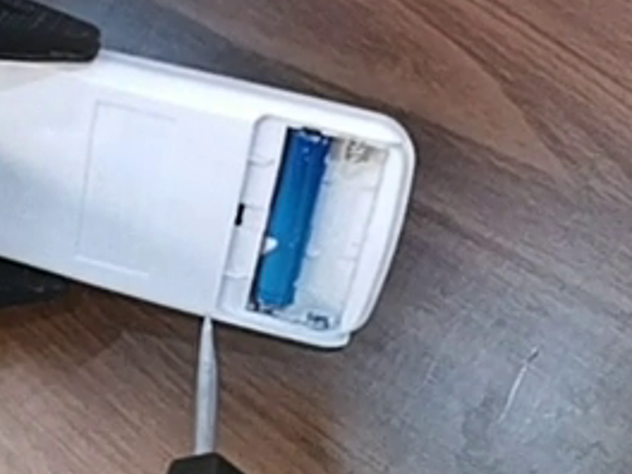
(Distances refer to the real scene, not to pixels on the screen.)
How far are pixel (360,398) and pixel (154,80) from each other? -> My estimate is 8.8 cm.
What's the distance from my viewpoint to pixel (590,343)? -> Its depth is about 19.0 cm.
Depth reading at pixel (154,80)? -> Maybe 16.3 cm.
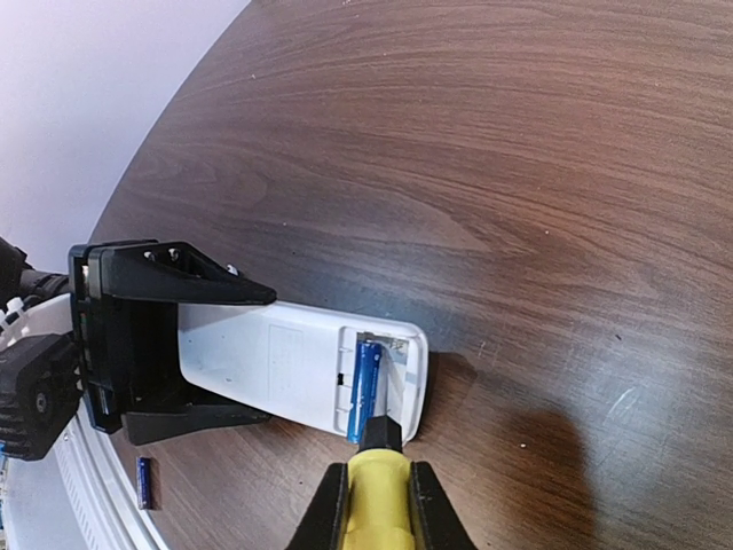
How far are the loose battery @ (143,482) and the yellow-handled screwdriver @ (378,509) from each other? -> My estimate is 26.6 cm.
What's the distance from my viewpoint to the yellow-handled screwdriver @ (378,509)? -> Its depth is about 6.8 cm.
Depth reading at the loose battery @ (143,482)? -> Maybe 23.2 cm.
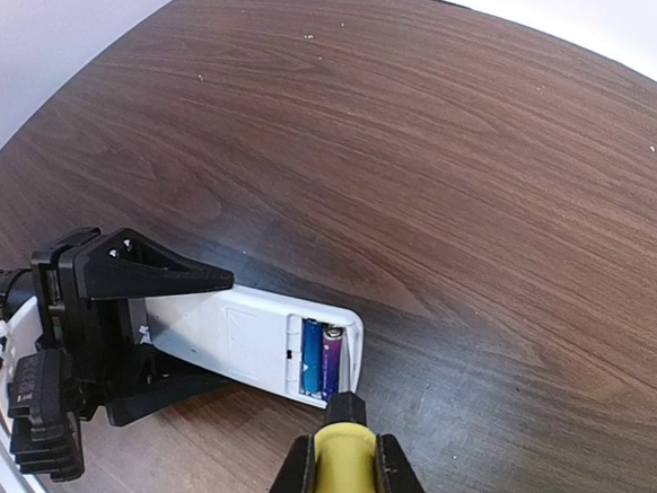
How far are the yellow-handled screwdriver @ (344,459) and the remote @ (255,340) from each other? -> My estimate is 11.9 cm.
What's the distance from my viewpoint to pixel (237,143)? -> Its depth is about 33.7 cm.
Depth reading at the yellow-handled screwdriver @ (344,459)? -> Maybe 7.6 cm.
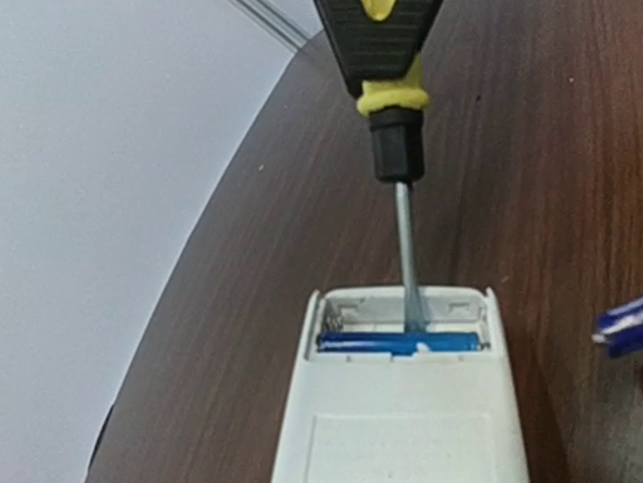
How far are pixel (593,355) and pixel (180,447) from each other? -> My estimate is 26.2 cm.
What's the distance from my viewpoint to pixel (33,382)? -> Its depth is about 48.5 cm.
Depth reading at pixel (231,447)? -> Maybe 23.9 cm.
